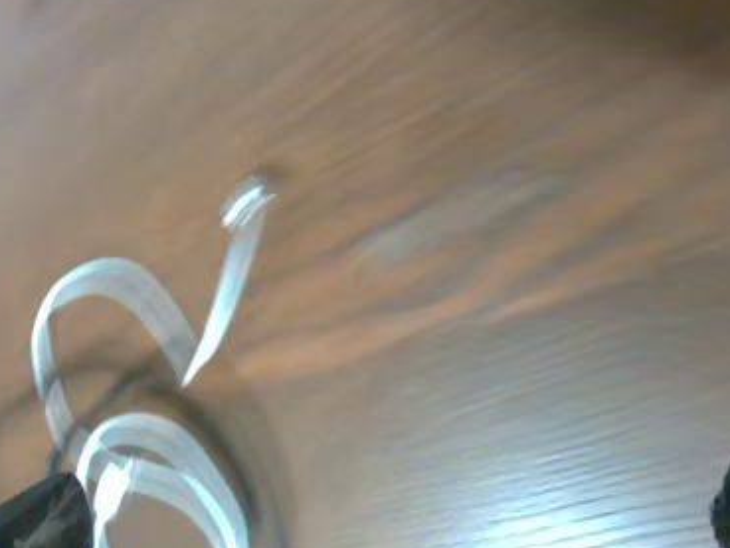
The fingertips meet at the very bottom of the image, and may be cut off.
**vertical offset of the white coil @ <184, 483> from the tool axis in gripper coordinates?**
0.149 metres down

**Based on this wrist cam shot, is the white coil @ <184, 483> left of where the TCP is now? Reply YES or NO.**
YES

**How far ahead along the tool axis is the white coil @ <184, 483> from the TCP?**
0.180 metres

